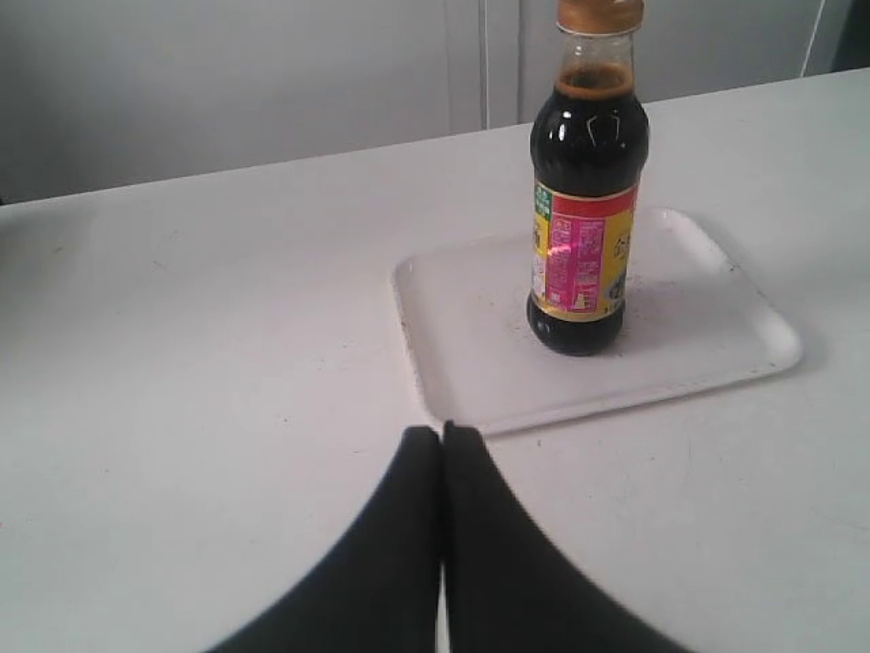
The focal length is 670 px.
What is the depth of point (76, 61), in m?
0.92
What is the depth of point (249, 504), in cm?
38.9
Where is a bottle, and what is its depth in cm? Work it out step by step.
Pixel: (590, 132)
Endpoints: (535, 176), (638, 178)
Size in pixels = √((638 - 535)² + (178 - 176)²) = 103 px
Real size ≈ 5.6 cm
Distance = focal length × real size / size in pixels = 670 × 5.6 / 103 = 36.4 cm
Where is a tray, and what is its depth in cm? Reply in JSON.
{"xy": [702, 329], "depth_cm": 47.1}
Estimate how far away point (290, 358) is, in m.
0.48
